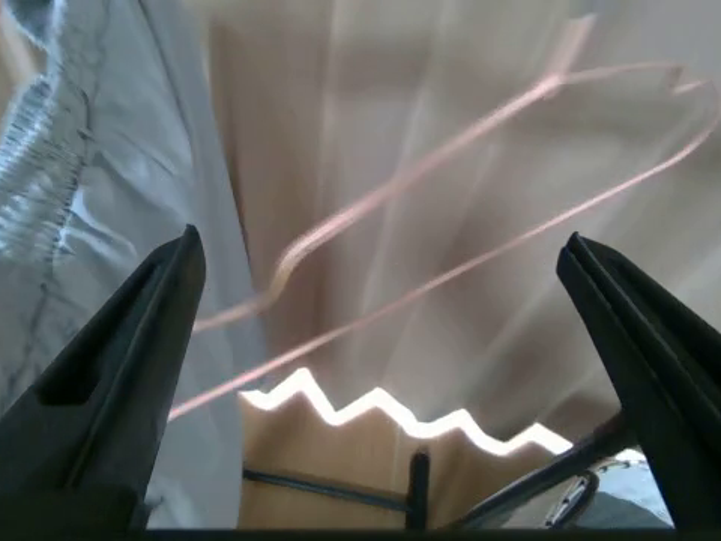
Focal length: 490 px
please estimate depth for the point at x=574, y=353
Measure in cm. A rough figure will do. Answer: I'd say 77 centimetres.
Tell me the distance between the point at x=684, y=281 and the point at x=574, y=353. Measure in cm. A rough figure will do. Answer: It's about 21 centimetres.
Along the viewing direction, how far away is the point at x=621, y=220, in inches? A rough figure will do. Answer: Roughly 20 inches from the viewpoint.
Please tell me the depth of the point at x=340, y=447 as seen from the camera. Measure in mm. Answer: That's 1010 millimetres.
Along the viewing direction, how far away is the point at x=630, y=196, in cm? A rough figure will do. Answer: Depth: 49 centimetres.
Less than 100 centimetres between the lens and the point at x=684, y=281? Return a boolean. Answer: True
